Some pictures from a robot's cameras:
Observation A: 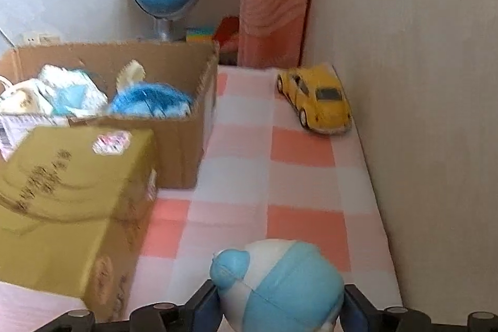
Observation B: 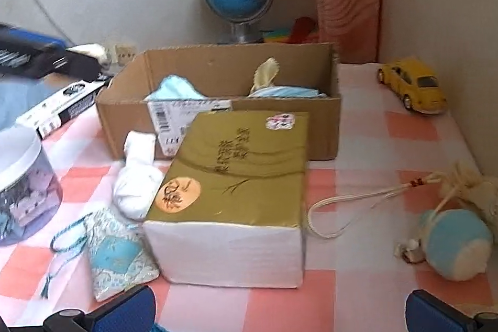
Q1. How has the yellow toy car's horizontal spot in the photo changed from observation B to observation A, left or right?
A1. Left

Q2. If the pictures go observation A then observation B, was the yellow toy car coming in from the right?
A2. No

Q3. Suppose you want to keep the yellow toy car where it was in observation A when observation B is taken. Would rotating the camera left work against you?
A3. Yes

